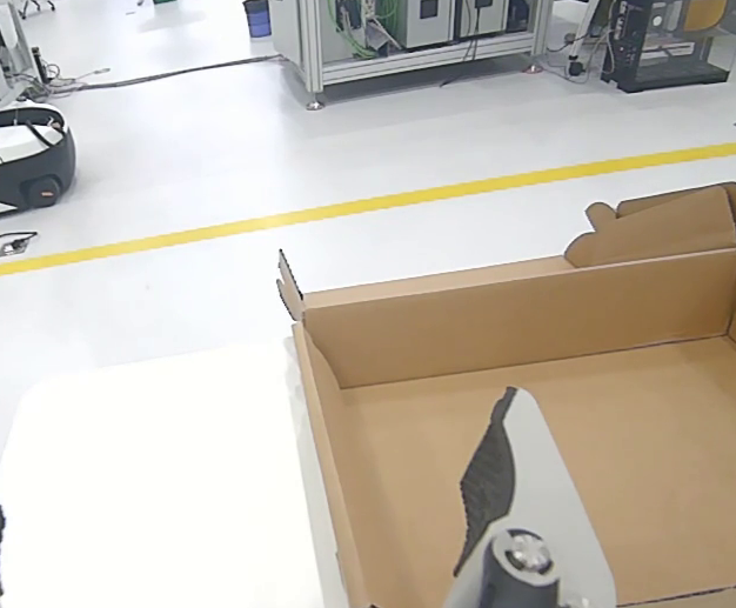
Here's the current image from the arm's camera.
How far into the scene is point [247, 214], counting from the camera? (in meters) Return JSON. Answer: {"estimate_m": 2.137}
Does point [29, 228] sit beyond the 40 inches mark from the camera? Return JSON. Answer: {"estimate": true}
